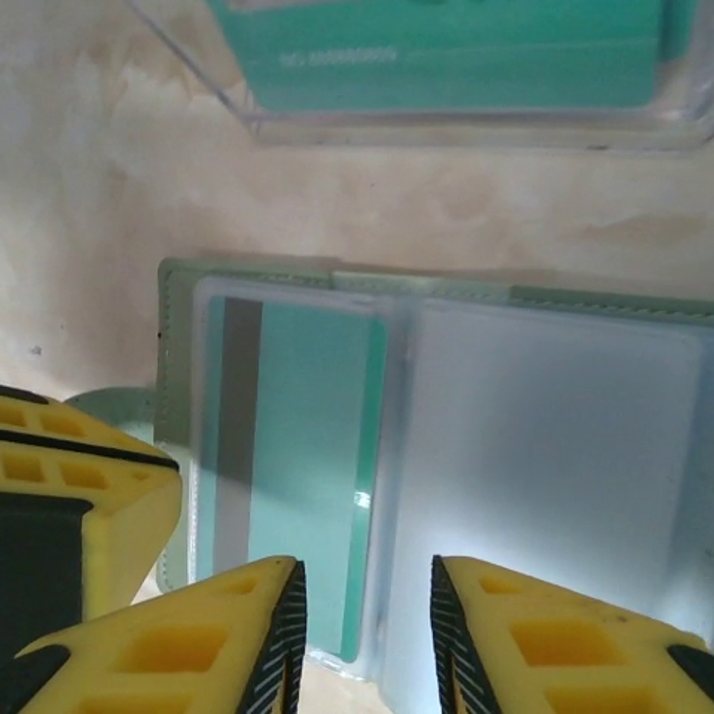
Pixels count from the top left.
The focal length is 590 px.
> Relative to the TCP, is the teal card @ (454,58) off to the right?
Yes
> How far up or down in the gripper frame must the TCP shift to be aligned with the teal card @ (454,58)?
Up by 0.076 m
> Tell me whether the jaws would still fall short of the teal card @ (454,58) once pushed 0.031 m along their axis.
Yes
